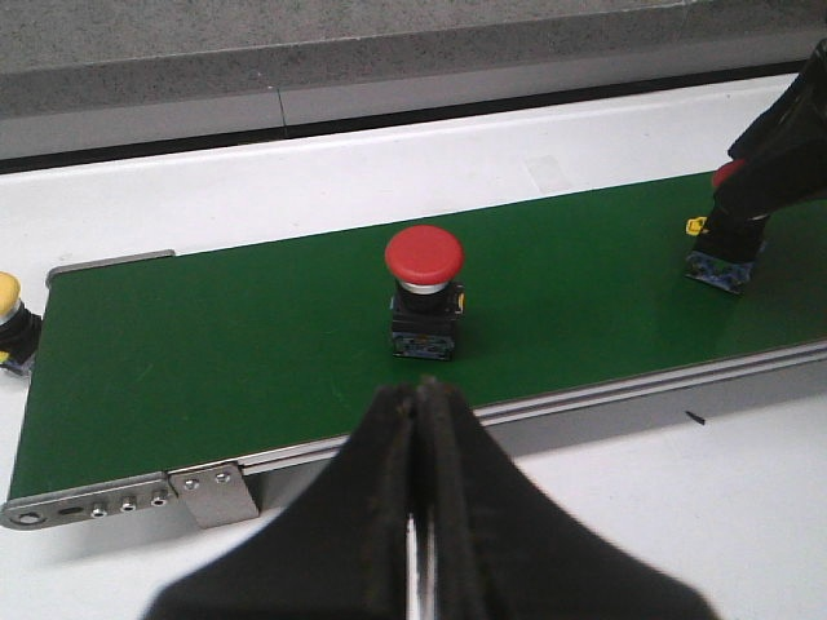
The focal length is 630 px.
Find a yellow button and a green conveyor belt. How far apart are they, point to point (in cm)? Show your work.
Yellow button: at (9, 287), depth ~ 38.7 cm
Green conveyor belt: at (211, 355), depth ~ 36.0 cm
Difference in the image plane ~ 13.6 cm
Depth difference = 38.7 - 36.0 = 2.7 cm
Straight-line distance = sqrt(difference in the image plane**2 + depth difference**2) = sqrt(13.6**2 + 2.7**2) = 13.9 cm
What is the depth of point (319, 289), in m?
0.391
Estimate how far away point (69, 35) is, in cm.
53.2
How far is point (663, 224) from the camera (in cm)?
42.4
